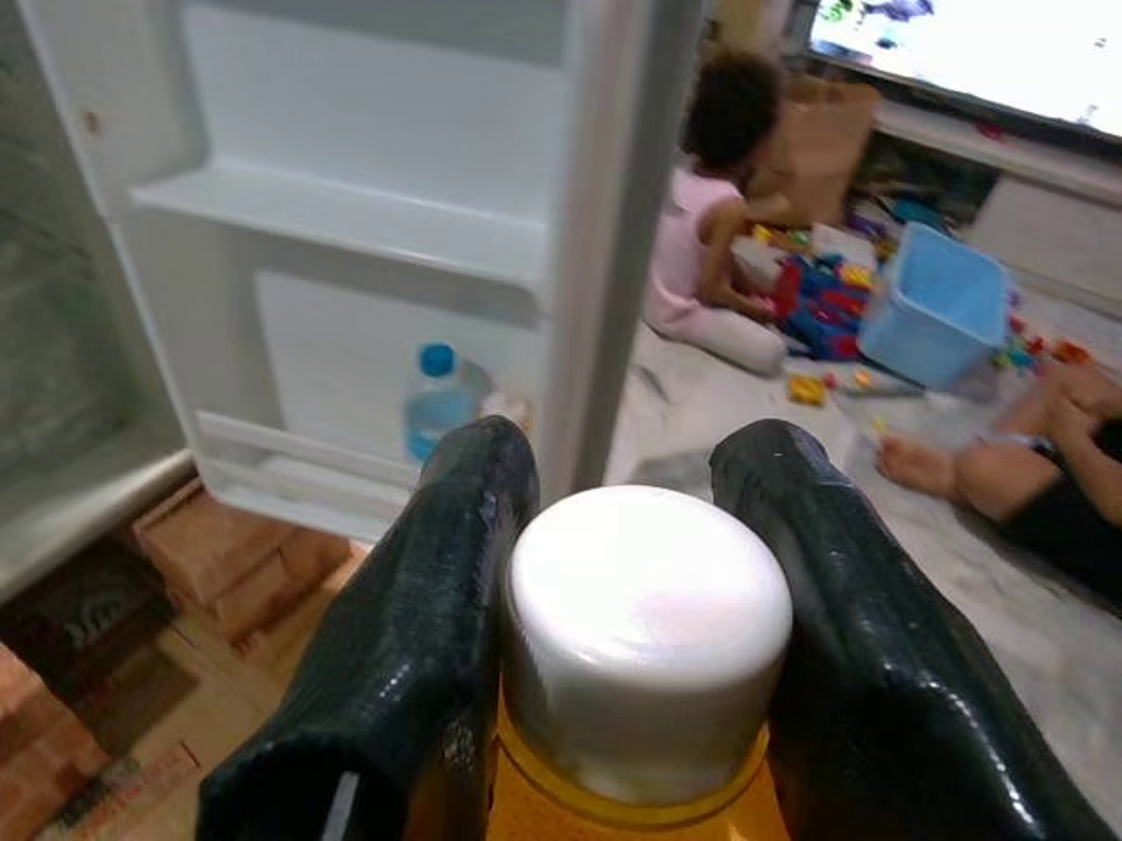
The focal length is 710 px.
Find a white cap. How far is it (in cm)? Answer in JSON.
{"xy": [649, 605], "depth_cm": 6.7}
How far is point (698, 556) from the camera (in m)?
0.07
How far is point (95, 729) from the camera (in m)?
0.84
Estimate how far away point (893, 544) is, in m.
0.07
